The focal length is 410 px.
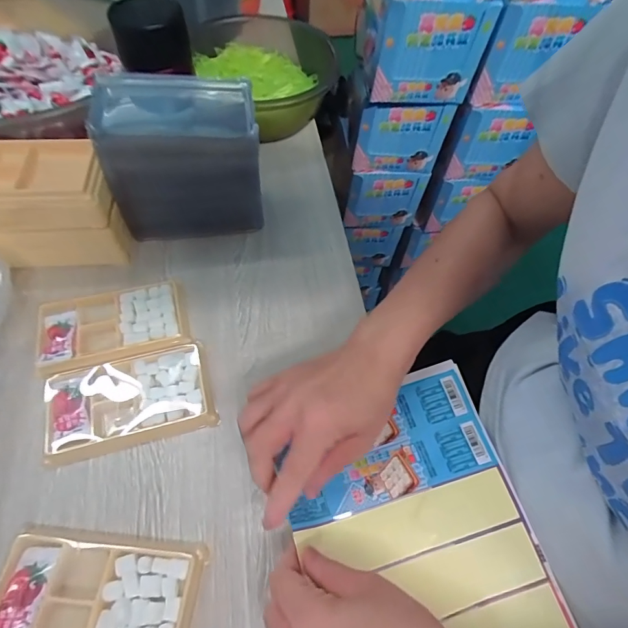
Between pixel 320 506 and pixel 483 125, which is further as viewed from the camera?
pixel 483 125

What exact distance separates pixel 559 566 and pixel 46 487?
38.4 centimetres

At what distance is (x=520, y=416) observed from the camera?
1.077 feet

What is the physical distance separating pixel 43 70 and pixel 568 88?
24.40 inches

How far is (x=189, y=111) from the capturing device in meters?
0.414

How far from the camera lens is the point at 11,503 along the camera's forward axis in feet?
1.020

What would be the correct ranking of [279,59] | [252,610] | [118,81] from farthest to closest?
[279,59]
[118,81]
[252,610]

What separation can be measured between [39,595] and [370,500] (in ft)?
0.772

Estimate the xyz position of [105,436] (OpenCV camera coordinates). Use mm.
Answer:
(-170, 100, 331)

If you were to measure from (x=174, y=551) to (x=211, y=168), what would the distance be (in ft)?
1.050

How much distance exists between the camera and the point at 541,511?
0.293 metres

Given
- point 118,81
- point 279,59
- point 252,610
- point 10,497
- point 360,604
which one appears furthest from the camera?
point 279,59

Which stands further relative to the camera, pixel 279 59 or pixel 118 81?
pixel 279 59

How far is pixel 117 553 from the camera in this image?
28.7 centimetres

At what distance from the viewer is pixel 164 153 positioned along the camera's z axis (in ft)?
1.186

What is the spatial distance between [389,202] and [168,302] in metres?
0.525

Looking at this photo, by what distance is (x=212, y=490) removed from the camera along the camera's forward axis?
32.0cm

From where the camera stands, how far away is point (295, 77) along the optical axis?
595 millimetres

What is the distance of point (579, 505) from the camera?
0.909ft

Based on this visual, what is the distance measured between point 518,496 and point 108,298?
15.81 inches

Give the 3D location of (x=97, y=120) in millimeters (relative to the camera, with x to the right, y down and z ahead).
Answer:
(-215, -192, 404)

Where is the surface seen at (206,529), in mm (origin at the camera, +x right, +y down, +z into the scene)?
(-81, 162, 305)

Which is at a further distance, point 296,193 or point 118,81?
point 296,193
